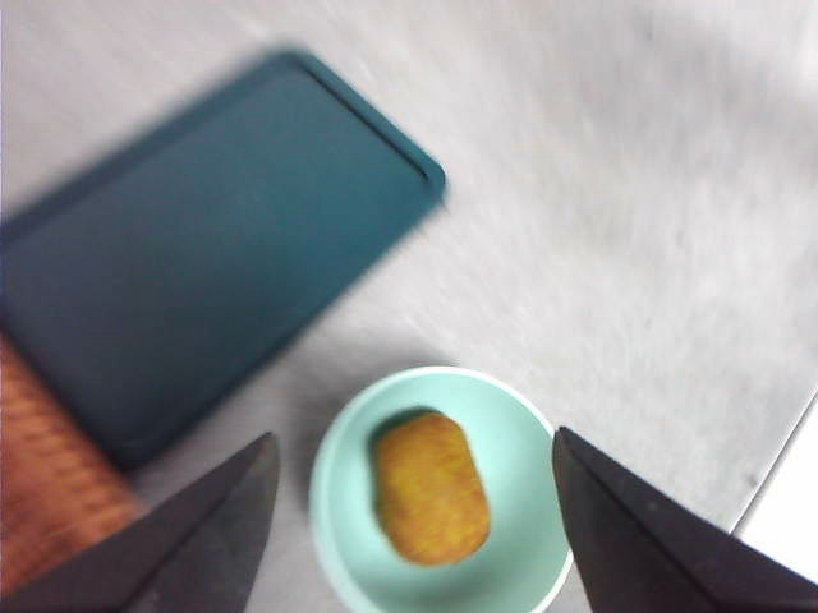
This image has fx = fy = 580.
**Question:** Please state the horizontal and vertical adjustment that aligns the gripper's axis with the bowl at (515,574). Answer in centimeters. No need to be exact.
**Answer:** right 5 cm, down 15 cm

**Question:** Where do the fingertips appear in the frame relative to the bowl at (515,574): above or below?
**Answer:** above

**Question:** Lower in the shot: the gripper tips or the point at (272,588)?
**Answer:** the point at (272,588)

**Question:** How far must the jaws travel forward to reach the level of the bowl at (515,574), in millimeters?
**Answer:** approximately 112 mm

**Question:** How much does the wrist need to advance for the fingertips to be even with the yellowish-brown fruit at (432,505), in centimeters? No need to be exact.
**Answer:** approximately 11 cm

